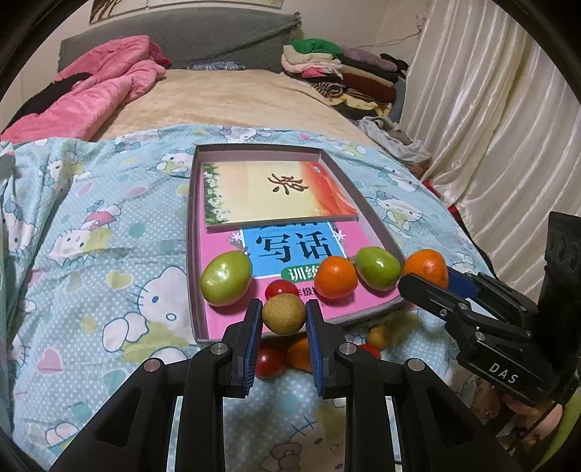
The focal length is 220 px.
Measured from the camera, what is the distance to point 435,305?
11.2 centimetres

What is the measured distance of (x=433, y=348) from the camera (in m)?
0.20

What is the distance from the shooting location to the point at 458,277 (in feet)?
0.46

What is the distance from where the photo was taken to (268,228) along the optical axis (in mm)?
260

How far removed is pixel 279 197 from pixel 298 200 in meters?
0.03

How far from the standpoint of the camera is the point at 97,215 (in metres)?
0.20

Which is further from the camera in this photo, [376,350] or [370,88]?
[370,88]

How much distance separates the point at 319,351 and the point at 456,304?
3.70 inches

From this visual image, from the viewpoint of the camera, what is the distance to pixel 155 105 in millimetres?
503

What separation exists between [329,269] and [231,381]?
144 mm

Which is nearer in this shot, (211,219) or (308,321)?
(308,321)

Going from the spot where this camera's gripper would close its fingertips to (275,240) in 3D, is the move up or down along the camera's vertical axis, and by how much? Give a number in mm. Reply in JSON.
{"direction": "up", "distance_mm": 44}

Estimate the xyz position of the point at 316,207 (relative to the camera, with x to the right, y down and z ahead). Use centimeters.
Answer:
(4.1, -5.5, 29.1)

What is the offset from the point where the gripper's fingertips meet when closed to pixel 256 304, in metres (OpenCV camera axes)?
(-0.015, -0.006, -0.019)

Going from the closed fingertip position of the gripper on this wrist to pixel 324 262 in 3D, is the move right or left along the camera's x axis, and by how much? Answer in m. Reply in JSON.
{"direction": "right", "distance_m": 0.036}

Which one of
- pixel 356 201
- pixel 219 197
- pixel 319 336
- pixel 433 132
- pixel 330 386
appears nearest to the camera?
pixel 330 386

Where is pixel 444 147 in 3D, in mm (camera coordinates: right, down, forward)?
(1055, -671, 1100)

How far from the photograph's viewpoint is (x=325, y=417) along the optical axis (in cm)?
14.6

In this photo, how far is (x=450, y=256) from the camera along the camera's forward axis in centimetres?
31.1

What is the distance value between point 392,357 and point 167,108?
0.75m

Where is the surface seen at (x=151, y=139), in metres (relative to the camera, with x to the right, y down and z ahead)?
(-0.261, -0.211, 0.340)

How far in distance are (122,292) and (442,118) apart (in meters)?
1.88

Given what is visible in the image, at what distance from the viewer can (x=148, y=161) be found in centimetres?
29.9

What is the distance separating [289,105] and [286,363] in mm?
794

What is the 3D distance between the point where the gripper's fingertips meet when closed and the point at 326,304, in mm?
91

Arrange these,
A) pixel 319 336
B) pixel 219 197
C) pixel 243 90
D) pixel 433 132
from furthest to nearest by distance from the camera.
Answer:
pixel 433 132
pixel 243 90
pixel 219 197
pixel 319 336
